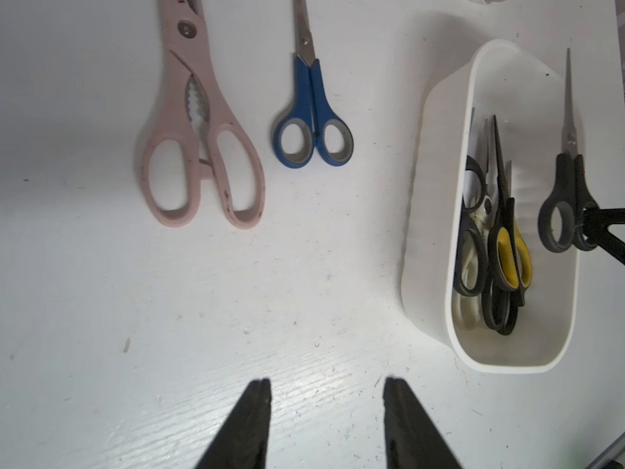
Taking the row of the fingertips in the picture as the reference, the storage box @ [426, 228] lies above it.
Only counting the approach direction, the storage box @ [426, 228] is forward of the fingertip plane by 15.9 cm.
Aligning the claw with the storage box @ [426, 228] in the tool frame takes 7.8 cm to the right and 3.9 cm down.
